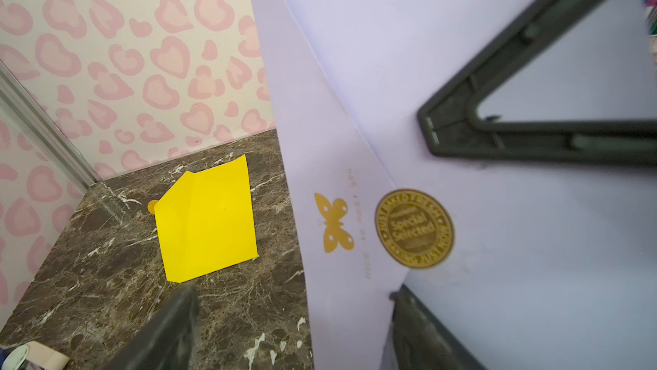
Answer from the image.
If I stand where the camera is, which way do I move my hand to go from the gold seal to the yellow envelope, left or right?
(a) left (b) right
(a)

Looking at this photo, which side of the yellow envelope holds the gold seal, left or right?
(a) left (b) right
(b)

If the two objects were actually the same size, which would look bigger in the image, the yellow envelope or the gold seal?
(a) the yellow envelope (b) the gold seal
(b)

